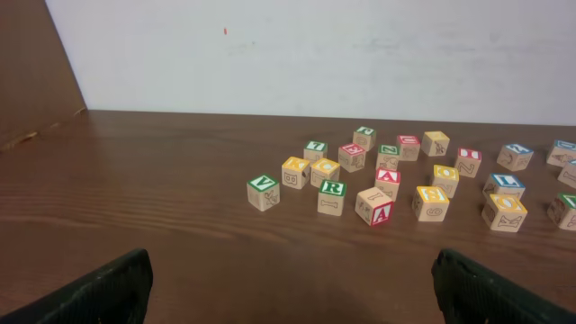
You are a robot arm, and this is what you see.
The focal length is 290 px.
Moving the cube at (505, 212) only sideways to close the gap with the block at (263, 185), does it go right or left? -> left
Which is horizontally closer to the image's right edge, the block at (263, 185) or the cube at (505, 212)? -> the cube
